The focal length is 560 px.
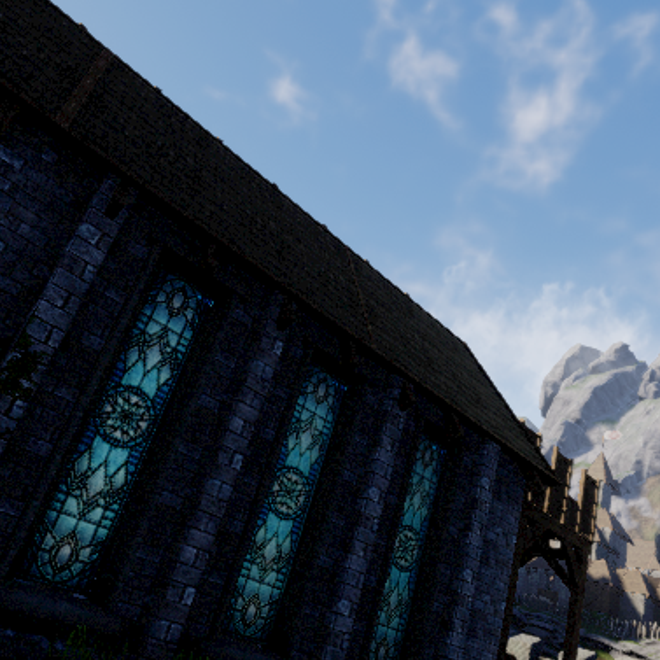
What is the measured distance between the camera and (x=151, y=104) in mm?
10155

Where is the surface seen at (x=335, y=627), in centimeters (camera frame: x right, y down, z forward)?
(8, 481, 856)

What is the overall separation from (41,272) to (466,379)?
9493mm

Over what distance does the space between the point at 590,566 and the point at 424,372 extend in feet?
251

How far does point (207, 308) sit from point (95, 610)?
4526 mm

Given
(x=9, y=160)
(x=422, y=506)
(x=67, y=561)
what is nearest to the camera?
(x=67, y=561)

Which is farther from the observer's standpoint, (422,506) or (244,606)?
(422,506)

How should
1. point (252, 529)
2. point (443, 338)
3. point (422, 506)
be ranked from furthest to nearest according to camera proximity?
point (443, 338) → point (422, 506) → point (252, 529)

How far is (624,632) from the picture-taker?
62974mm

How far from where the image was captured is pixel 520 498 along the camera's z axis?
1323 centimetres

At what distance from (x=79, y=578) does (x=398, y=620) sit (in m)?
6.03

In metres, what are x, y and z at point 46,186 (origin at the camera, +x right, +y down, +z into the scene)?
(-3.79, -1.87, 7.52)

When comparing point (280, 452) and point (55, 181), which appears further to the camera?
point (280, 452)

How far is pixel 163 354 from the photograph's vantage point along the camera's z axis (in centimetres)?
813

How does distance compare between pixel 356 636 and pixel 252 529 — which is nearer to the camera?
pixel 252 529

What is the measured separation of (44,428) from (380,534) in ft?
19.8

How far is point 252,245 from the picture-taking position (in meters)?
9.28

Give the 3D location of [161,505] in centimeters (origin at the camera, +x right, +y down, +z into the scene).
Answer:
(-232, 244, 739)

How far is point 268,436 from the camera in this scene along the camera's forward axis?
874cm

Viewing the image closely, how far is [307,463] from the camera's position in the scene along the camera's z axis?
9.42m

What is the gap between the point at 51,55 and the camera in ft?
27.8

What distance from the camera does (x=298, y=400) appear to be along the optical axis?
9560mm

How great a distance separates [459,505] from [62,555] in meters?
7.76
